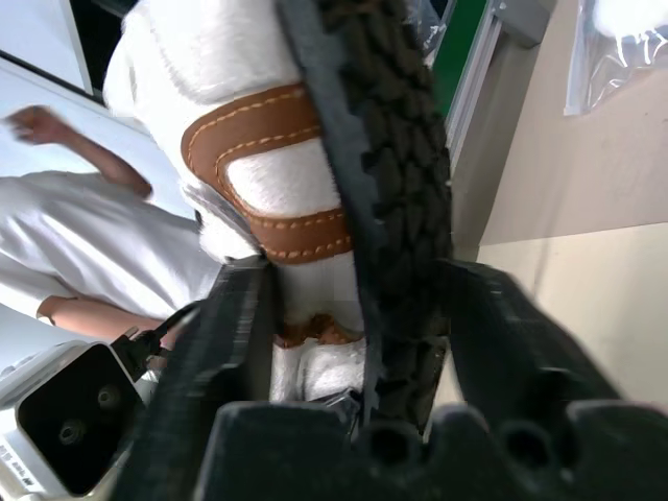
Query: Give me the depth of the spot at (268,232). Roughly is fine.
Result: About 0.09 metres.
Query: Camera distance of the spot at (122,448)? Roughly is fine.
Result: About 0.15 metres.
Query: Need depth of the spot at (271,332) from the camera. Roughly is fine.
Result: About 0.09 metres.
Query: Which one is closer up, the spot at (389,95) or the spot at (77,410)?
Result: The spot at (389,95).
